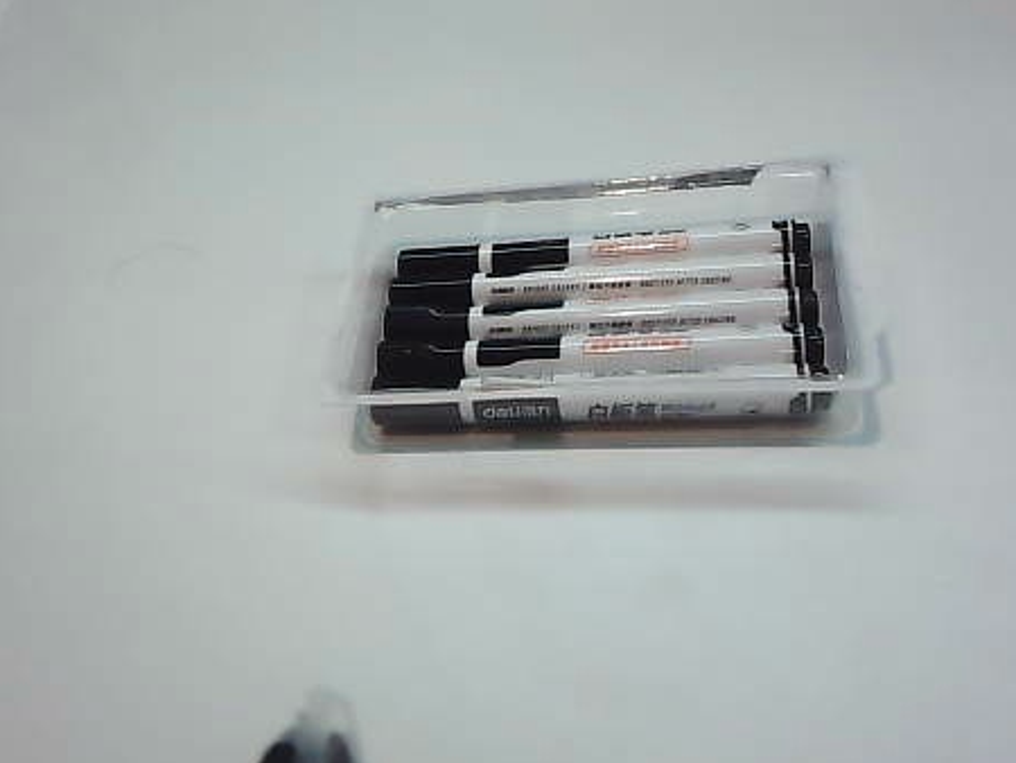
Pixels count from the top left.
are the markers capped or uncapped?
they're capped

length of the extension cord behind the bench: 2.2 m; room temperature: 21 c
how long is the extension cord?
the extension cord is 2.2 m long.

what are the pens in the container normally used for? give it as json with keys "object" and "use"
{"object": "marker pen", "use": "writing or drawing"}

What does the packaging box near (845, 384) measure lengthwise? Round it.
18 centimeters.

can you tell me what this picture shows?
a clear plastic box holding a row of white and black markers sits on a plain pale surface, with a blurry dark-tipped thing at the bottom edge.

